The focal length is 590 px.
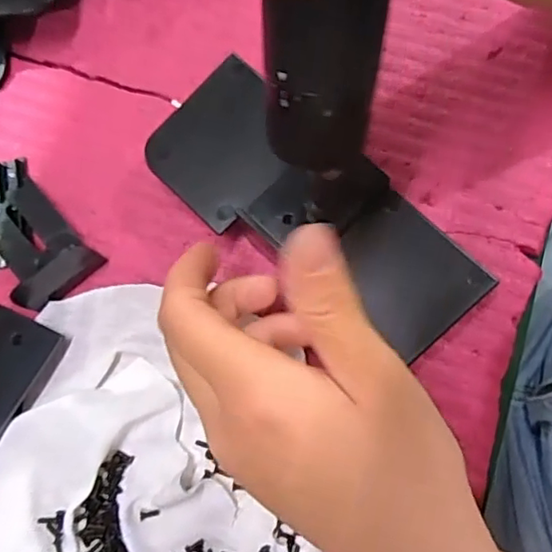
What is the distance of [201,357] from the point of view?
0.193 meters

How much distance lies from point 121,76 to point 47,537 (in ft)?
0.730

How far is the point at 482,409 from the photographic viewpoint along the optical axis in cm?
26.6

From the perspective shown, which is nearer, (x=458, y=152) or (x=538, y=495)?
(x=458, y=152)

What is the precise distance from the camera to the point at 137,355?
0.277 m

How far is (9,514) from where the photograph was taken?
0.857 feet

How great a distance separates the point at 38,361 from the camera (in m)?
0.276

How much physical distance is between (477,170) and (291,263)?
0.149 metres

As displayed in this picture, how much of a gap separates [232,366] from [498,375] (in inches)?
5.41

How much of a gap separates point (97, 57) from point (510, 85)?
0.215 meters

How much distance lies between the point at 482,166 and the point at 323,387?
16.2cm

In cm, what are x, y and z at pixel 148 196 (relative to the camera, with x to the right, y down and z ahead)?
(-6.2, -4.0, 29.9)

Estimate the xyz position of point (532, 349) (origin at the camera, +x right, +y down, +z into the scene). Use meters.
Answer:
(0.199, 0.056, 0.447)

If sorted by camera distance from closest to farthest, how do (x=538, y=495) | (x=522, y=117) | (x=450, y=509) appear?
1. (x=450, y=509)
2. (x=522, y=117)
3. (x=538, y=495)

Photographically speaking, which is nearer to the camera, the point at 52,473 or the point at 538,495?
the point at 52,473

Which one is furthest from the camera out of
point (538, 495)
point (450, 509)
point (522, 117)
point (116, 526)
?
point (538, 495)

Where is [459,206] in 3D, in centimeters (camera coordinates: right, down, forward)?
(9.0, -3.4, 28.2)

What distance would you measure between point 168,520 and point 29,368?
3.58 inches

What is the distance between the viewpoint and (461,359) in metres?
0.267

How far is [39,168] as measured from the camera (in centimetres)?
30.5

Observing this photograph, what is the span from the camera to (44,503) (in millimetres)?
264

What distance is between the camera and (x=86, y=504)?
0.866ft

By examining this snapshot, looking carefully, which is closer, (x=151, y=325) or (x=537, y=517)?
(x=151, y=325)
